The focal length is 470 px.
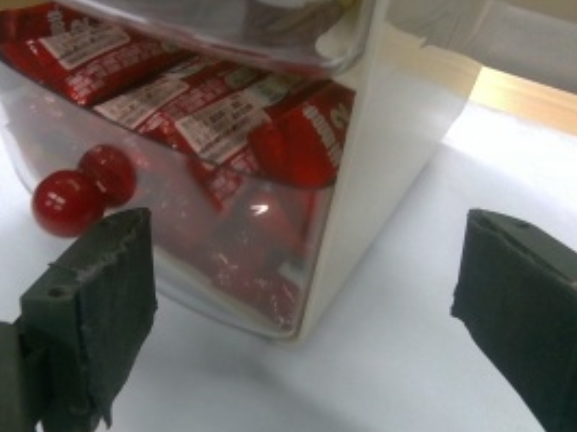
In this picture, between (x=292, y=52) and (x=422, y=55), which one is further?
(x=422, y=55)

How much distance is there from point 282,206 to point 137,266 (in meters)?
0.035

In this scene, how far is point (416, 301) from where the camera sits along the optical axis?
17.6 centimetres

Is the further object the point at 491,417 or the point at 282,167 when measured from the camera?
the point at 491,417

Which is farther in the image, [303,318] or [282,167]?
[303,318]

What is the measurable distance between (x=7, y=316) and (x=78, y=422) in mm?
106

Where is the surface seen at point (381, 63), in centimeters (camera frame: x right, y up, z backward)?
(1.5, 2.5, -7.7)

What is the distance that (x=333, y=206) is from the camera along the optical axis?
95 millimetres

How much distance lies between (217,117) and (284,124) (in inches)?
0.83

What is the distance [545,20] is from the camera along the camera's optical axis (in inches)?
81.45

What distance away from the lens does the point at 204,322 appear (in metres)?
0.160

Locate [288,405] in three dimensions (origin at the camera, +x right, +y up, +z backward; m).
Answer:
(0.000, -0.057, -0.144)

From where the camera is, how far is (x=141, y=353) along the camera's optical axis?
0.150m

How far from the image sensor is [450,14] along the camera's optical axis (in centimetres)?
10.9

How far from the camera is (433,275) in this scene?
185 mm

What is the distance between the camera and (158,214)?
0.131 metres

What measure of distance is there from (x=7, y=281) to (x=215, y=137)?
0.340 ft
